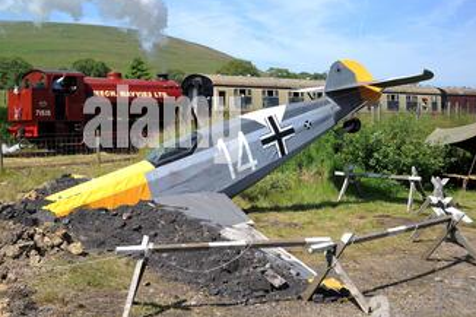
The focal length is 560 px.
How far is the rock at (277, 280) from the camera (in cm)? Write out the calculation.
Edges: (266, 269), (284, 287)
Physical span: about 33.0 cm
Span in pixels = sqrt((284 - 266)^2 + (287 - 269)^2) = 25 px
Distance from the camera = focal length * physical span / span in pixels = 560 * 33.0 / 25 = 739.2 cm
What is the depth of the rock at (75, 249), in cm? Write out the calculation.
Edges: (65, 248), (84, 248)
Physical span: about 27.9 cm
Span in pixels = 84 - 65 = 19 px
Distance from the camera = focal length * physical span / span in pixels = 560 * 27.9 / 19 = 822.3 cm
